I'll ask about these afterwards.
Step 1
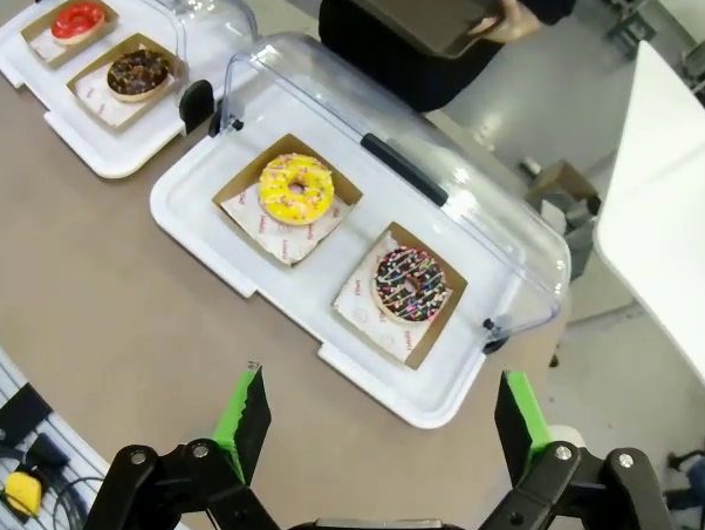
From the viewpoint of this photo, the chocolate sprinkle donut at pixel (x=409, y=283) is 0.519 metres away.
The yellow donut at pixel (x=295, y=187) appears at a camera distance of 0.537 metres.
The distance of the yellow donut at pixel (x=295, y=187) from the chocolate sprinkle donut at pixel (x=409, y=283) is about 0.187 metres.
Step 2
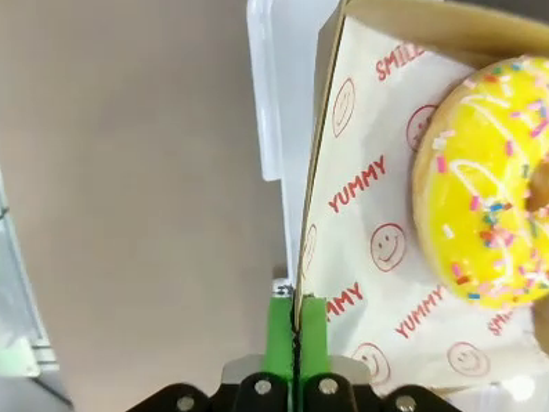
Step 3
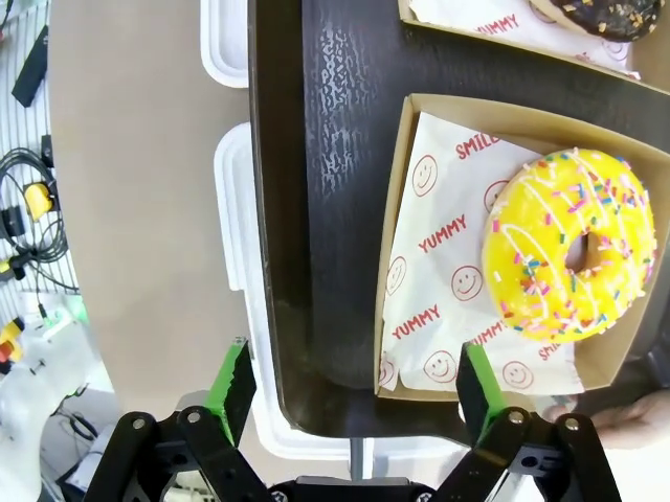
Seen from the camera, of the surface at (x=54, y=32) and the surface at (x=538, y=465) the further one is the surface at (x=54, y=32).
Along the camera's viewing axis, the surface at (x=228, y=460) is 0.079 metres out.
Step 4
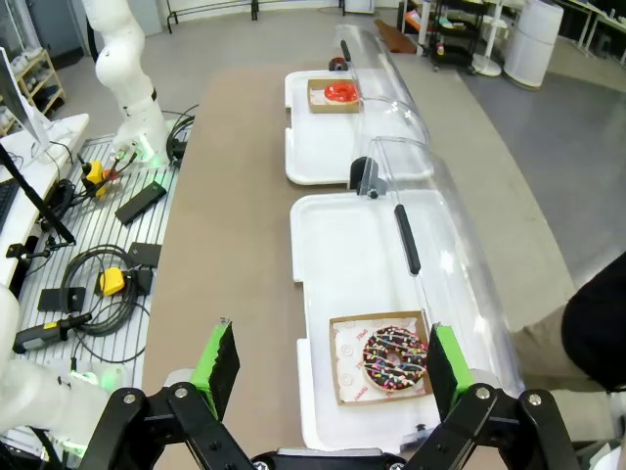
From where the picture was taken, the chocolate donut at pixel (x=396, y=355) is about 0.476 metres away.
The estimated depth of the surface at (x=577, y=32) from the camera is 3.619 metres.
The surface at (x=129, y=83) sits 0.783 metres from the camera.
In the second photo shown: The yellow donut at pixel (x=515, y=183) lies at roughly 0.138 metres from the camera.
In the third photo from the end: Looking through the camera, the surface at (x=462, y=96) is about 0.140 metres away.
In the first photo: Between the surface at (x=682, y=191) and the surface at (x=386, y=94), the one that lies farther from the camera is the surface at (x=682, y=191).
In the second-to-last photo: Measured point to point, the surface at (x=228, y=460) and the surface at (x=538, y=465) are 0.081 metres apart.
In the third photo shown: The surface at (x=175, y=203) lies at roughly 0.412 metres from the camera.
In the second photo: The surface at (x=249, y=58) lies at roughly 0.409 metres from the camera.
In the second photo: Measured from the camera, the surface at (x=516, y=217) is 0.141 metres away.
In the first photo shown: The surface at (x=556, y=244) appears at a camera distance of 0.430 metres.
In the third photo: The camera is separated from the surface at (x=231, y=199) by 0.382 metres.
